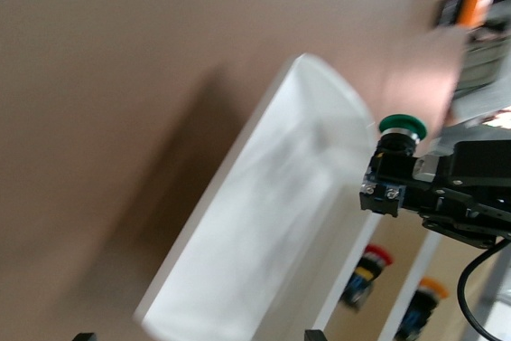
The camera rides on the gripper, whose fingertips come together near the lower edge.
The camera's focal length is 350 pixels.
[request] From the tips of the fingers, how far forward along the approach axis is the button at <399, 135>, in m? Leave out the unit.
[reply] 0.19
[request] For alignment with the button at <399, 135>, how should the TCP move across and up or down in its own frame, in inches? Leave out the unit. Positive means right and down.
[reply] [7, -5]
